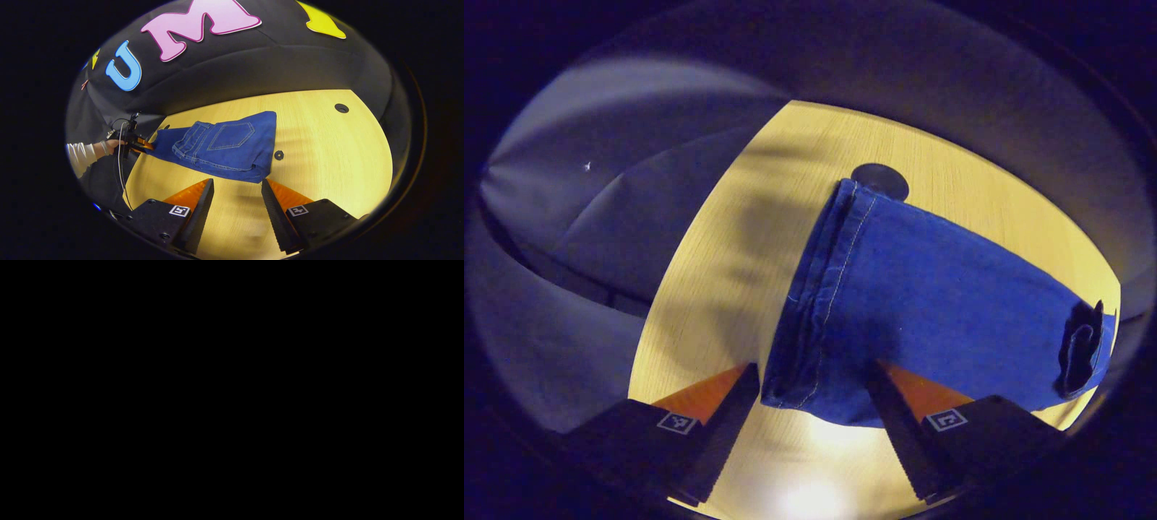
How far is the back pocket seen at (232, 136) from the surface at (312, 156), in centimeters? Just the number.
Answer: 22.4
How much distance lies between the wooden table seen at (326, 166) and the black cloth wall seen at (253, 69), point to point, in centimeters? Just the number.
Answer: 39.9
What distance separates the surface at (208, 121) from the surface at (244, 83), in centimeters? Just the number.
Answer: 23.4
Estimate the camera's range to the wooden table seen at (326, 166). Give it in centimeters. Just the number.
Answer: 19.3
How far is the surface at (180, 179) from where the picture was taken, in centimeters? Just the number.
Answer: 33.4
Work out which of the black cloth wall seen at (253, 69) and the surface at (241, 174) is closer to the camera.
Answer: surface at (241, 174)
